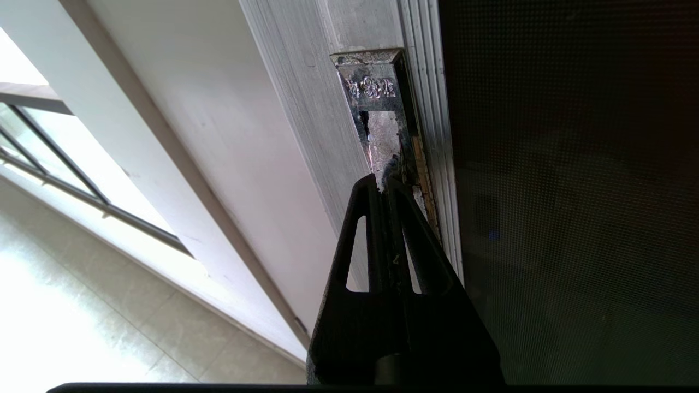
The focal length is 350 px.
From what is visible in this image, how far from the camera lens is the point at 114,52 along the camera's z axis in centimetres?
64.3

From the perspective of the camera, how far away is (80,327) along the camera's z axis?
2160 mm

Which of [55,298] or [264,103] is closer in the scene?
[264,103]

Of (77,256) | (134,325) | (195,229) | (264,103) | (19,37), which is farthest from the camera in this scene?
(77,256)

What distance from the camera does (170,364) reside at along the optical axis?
1776 millimetres

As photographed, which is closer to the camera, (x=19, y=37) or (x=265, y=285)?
(x=19, y=37)

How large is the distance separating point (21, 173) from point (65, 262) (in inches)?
41.08

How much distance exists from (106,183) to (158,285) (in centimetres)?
78.9

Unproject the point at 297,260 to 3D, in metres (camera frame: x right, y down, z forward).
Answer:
(-0.131, 0.148, 0.854)

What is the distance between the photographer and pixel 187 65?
551 millimetres

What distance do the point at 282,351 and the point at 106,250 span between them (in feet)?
6.19

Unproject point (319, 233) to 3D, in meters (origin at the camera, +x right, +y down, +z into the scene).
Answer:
(-0.063, 0.070, 0.697)

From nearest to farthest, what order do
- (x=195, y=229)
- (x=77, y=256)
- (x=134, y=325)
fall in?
(x=195, y=229), (x=134, y=325), (x=77, y=256)

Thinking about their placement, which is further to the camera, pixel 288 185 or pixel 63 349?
pixel 63 349

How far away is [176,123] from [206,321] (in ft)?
4.90

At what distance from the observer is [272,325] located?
1367mm

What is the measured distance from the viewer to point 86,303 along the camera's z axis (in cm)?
229.7

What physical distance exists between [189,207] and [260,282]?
308mm

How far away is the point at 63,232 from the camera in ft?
9.91

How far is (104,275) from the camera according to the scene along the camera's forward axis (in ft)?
8.04

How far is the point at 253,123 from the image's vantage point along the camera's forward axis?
0.56 meters

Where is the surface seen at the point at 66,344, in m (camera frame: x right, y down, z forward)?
(-1.677, 0.858, 2.096)

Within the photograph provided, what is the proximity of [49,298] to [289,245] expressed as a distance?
2.61 meters
